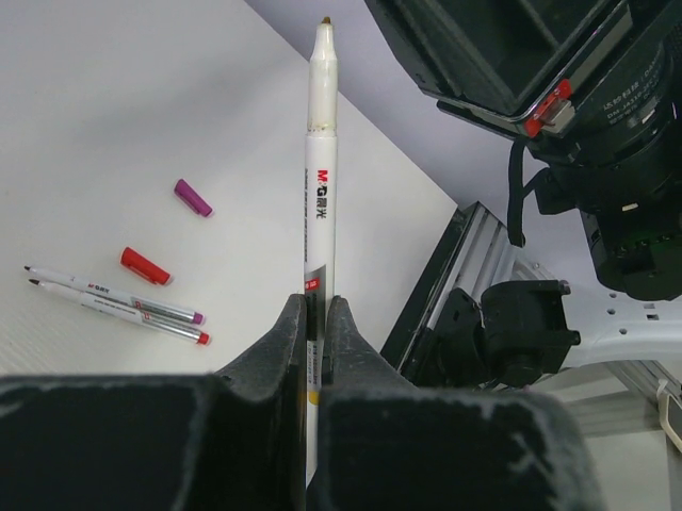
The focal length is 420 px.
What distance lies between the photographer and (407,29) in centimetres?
13.5

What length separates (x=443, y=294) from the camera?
0.527 m

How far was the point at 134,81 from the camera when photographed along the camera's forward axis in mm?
432

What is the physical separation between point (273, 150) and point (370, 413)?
0.485 meters

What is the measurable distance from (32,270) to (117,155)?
0.133 meters

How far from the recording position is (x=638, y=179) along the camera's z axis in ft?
0.655

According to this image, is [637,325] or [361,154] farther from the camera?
[361,154]

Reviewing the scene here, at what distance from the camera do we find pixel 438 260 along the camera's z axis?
0.558 meters

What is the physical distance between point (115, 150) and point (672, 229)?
0.427m

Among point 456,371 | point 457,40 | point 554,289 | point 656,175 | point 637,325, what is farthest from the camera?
point 456,371

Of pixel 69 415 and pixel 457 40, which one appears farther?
pixel 457 40

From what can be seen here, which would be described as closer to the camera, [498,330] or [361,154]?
[498,330]

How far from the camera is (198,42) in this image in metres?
0.507

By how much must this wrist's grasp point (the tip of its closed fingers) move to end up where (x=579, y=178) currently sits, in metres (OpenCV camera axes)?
(0.119, -0.059, 0.059)

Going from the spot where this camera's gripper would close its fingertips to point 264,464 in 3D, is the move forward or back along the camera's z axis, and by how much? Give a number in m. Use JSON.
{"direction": "back", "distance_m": 0.093}

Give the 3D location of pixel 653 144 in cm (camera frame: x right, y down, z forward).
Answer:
(14.1, -5.1, 18.5)

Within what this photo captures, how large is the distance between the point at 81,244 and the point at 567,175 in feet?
1.140

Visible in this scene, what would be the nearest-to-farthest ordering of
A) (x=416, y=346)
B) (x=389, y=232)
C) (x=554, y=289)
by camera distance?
(x=554, y=289), (x=416, y=346), (x=389, y=232)

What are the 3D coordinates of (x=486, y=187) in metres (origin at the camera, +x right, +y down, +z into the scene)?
(0.229, -0.110, 0.650)

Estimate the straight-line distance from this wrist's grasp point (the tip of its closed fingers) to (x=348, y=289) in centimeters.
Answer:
30.7

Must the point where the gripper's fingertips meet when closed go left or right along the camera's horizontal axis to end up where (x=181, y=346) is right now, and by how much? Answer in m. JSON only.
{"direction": "left", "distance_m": 0.130}

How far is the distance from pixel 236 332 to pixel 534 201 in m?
0.494

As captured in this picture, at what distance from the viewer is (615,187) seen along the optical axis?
0.676ft

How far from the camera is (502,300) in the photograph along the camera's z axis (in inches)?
15.18

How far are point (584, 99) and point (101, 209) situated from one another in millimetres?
358

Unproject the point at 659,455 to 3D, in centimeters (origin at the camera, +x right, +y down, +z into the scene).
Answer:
(50.1, 30.9, 64.8)

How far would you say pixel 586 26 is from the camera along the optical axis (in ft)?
0.427
